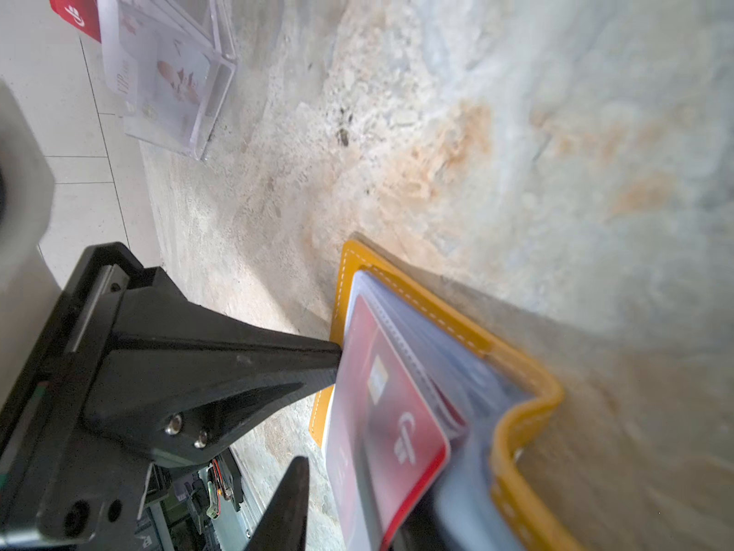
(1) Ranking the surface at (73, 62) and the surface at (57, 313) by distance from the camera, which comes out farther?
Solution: The surface at (73, 62).
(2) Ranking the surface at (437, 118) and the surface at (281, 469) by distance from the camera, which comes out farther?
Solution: The surface at (281, 469).
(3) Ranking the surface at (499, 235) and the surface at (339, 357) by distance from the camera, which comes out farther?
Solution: The surface at (339, 357).
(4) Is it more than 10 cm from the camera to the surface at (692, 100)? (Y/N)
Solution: N.
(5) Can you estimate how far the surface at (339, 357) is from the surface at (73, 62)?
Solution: 62.9 cm.
